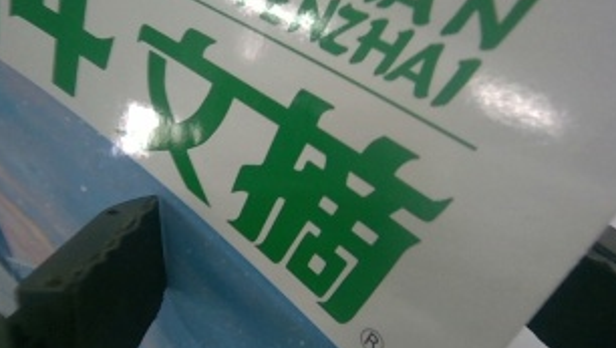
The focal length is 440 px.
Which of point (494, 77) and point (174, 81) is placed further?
point (174, 81)

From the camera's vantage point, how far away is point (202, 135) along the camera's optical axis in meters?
0.093

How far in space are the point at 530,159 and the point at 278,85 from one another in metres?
0.044

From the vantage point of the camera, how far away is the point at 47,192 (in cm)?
13.1

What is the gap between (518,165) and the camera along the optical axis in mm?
64

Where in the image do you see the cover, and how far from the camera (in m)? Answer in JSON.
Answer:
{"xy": [325, 103], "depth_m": 0.077}

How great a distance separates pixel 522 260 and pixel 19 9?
0.130 meters

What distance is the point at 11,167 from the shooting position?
137 millimetres

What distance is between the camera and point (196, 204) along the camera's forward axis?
3.85 inches

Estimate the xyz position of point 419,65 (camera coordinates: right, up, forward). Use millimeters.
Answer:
(17, 17, 68)

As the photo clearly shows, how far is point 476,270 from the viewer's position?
7.0 cm

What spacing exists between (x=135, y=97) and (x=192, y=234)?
36 mm

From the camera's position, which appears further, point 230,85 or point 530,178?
point 230,85

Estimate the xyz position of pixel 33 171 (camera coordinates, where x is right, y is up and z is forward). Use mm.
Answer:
(-85, 1, 132)

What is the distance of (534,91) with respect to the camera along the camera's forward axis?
2.43 inches

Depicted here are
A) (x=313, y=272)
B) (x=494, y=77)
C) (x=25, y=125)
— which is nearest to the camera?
(x=494, y=77)

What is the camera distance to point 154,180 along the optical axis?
0.319 feet

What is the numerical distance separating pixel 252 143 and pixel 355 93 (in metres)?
0.024
